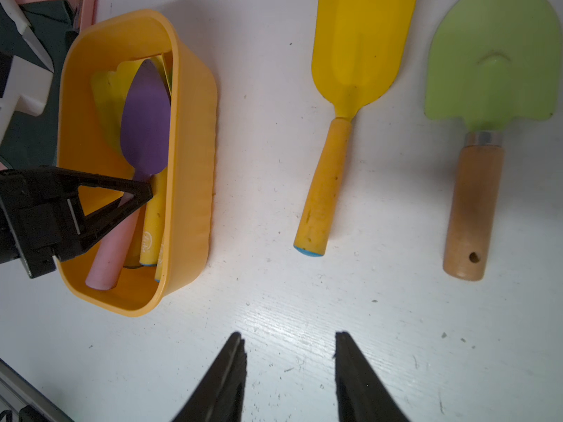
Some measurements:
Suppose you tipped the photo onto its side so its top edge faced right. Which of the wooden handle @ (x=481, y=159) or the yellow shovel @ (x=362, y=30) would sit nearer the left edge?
the wooden handle
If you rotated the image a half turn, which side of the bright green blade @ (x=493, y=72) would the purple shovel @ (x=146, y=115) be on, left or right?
right
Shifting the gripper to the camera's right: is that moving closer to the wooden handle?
yes
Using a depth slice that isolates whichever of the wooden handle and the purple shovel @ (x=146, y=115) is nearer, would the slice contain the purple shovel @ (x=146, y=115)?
no
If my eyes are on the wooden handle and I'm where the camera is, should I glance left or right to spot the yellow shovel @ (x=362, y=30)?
left
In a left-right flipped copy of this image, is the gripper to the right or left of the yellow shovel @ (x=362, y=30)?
right
